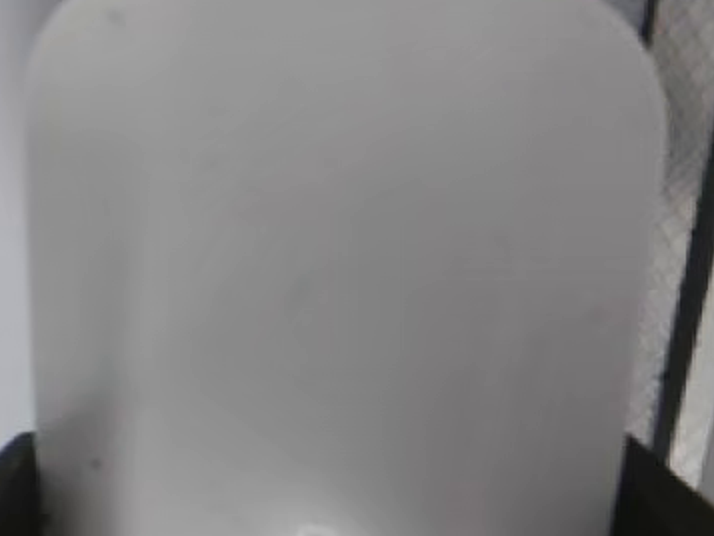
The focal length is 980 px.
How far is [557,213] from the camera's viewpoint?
0.311 feet

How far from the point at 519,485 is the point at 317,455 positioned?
0.021 metres

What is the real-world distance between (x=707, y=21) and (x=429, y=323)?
54 millimetres

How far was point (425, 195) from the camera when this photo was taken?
0.095m

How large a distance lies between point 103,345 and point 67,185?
0.056ft

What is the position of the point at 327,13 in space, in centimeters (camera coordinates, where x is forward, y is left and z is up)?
(9.0, 0.3, 2.3)

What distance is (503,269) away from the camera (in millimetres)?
97

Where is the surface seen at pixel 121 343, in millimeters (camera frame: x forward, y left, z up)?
(101, 24, -8)

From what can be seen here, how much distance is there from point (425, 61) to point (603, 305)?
0.029 m

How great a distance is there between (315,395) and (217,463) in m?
0.013

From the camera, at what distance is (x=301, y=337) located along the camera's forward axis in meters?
0.099

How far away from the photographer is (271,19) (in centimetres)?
9.1

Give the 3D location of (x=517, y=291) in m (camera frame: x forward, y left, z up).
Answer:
(0.097, -0.016, -0.002)

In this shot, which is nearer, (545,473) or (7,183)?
(545,473)

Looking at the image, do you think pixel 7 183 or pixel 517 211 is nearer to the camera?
pixel 517 211

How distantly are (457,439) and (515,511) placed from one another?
10 millimetres

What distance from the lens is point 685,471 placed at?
14.9 cm

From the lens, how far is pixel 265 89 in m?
0.093

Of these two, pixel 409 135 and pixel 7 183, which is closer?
pixel 409 135

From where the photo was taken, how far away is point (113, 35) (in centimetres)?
9.2

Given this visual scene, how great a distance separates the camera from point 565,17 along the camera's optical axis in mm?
90
